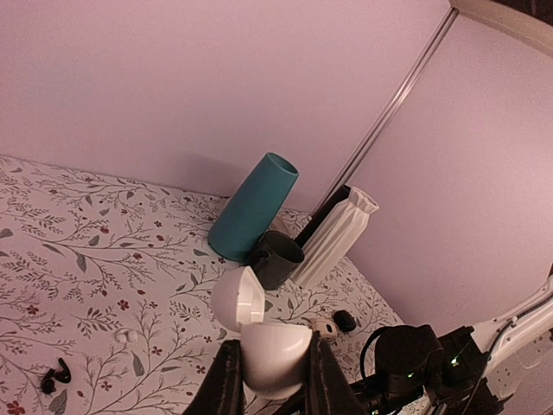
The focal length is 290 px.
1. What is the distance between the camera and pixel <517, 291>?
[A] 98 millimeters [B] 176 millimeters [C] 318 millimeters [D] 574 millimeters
[D]
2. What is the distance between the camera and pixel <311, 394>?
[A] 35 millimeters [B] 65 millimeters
[B]
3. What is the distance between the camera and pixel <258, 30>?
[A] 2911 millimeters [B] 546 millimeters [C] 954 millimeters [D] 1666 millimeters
[B]
